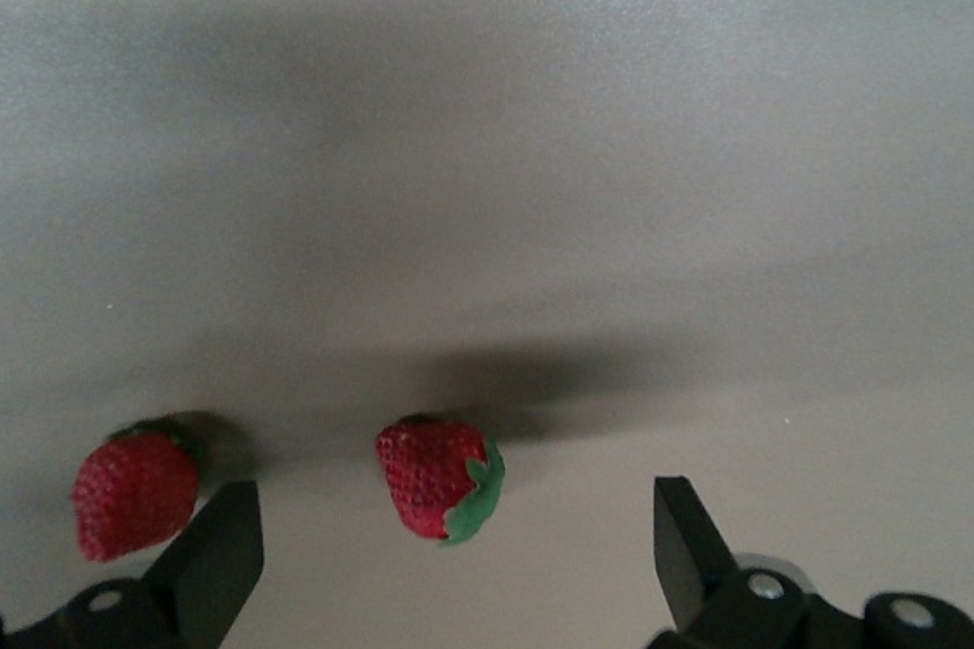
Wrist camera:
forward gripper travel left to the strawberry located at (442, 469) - 1.5 cm
